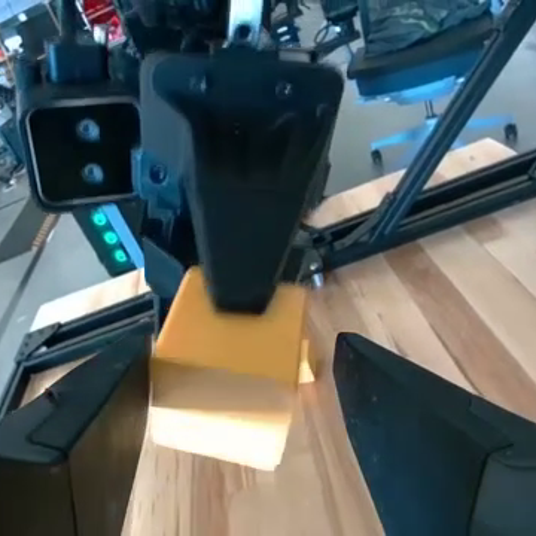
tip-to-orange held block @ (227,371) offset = 0.6 cm left, 0.0 cm down, 0.6 cm back
